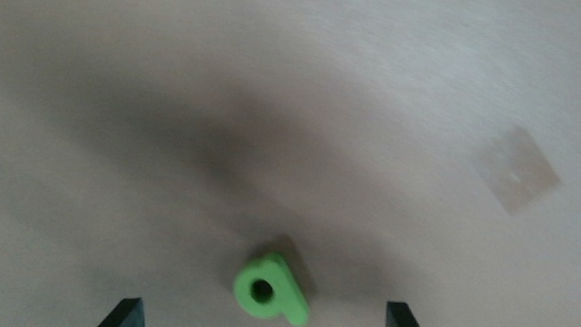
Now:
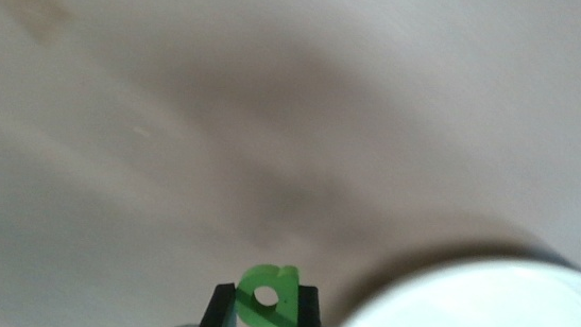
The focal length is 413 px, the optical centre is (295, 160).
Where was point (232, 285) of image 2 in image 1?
on the gripper
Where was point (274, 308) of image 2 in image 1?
moved
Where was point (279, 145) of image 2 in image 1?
out of view
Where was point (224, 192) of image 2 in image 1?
out of view
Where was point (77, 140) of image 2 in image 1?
[506, 316]
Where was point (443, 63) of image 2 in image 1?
out of view
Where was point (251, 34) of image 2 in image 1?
out of view
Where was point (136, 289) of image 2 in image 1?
out of view
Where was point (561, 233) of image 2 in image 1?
out of view
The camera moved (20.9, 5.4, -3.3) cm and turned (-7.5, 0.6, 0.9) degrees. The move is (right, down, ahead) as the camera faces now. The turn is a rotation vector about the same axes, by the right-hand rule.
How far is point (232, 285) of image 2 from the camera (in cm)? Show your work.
Match in image 1: it moves with the camera, so can't triangulate
Estimated depth ≈ 15.9 cm
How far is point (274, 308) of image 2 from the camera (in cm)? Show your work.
Match in image 1: it moved, so can't triangulate
Estimated depth ≈ 15.8 cm
